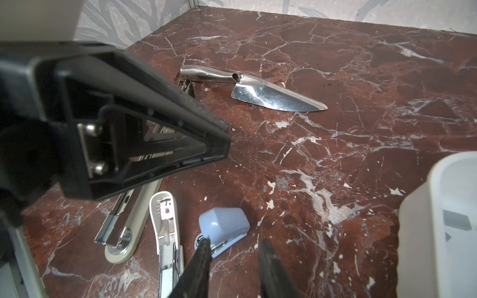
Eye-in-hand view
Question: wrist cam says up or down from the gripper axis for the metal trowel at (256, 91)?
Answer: Up

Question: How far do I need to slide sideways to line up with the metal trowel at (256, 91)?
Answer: Right 4.5 cm

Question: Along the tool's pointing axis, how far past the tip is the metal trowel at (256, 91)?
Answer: Around 24.6 cm

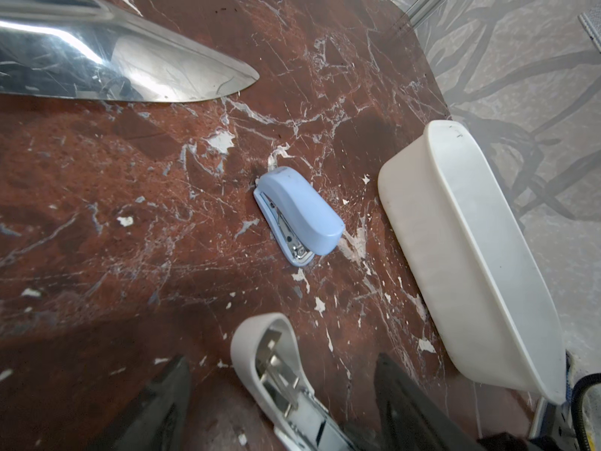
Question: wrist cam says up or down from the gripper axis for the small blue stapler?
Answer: Up

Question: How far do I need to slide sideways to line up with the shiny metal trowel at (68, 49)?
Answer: Left 9.5 cm

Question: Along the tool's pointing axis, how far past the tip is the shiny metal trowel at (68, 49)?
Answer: Around 7.5 cm

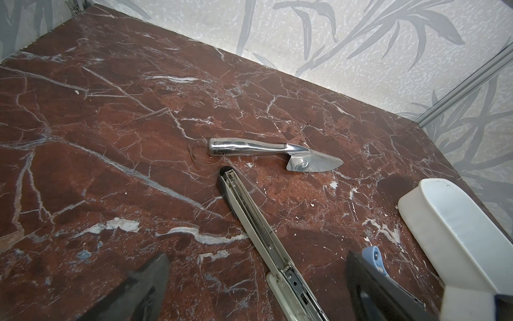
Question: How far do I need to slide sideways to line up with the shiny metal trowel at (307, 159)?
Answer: Right 10.1 cm

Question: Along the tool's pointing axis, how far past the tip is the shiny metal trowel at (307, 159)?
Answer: Around 24.2 cm

